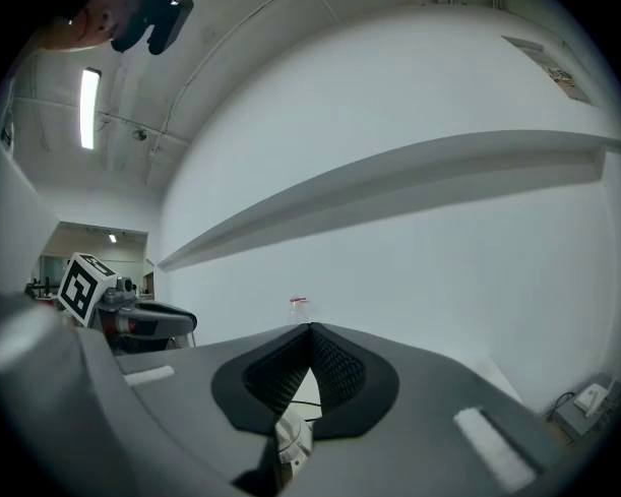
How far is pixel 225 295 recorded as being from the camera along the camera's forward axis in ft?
3.224

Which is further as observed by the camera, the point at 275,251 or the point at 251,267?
the point at 251,267

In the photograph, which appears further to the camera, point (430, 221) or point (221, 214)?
point (221, 214)

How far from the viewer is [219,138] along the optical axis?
3.266ft

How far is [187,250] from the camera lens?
1287 mm

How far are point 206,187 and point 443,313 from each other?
57.70 inches

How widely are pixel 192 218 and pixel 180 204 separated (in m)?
0.590

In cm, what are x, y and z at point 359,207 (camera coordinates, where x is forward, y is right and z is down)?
(54.8, 18.2, -15.3)

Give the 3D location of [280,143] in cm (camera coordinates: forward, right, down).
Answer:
(58.8, -13.4, -45.5)

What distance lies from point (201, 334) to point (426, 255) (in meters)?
1.869

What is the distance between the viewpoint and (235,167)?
0.762 metres

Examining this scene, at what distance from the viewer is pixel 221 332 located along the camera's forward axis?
1018 mm

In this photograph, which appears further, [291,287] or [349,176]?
[291,287]

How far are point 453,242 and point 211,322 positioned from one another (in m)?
1.609

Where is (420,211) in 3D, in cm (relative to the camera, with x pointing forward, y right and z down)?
(43.6, 36.3, -12.3)

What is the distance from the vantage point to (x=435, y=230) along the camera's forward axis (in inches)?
16.09

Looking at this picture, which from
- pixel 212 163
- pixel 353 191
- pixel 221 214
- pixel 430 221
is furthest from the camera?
pixel 212 163

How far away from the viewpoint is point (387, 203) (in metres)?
0.494

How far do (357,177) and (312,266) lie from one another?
39.0cm

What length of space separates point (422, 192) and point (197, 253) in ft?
5.580

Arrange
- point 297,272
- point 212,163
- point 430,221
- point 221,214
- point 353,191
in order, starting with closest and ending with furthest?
1. point 430,221
2. point 353,191
3. point 297,272
4. point 221,214
5. point 212,163

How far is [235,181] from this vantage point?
29.00 inches

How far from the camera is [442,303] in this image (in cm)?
38.0
